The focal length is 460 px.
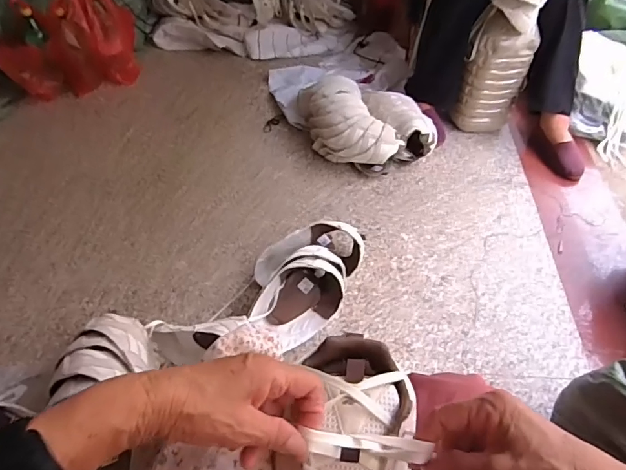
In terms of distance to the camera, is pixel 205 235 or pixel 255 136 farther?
pixel 255 136

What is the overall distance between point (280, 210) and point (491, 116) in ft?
2.32

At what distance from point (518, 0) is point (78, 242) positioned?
1187mm

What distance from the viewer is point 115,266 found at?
41.52 inches

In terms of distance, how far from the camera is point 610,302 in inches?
38.87

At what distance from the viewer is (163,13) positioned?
174.3 cm

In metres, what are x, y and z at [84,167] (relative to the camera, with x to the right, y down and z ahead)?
(-0.614, -0.181, 1.261)

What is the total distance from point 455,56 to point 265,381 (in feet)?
3.99

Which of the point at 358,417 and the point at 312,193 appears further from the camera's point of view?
the point at 312,193

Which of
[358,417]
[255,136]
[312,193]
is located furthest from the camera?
[255,136]

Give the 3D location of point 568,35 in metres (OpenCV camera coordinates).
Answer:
(0.663, -0.516, 1.172)

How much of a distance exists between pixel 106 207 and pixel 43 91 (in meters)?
0.55

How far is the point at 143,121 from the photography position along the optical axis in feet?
4.53

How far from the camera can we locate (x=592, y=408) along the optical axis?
0.65 meters

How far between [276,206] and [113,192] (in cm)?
42.5

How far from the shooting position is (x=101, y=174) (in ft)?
4.10

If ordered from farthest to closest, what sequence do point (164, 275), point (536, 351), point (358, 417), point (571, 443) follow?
point (164, 275) > point (536, 351) > point (358, 417) > point (571, 443)

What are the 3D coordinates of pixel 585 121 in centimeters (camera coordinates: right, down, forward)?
(82.1, -34.0, 134.7)

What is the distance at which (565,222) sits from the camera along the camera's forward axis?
1147 mm

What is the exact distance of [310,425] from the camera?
33.2 cm

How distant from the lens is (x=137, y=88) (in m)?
1.51

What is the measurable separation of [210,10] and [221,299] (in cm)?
116.3

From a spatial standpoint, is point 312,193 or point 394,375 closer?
point 394,375
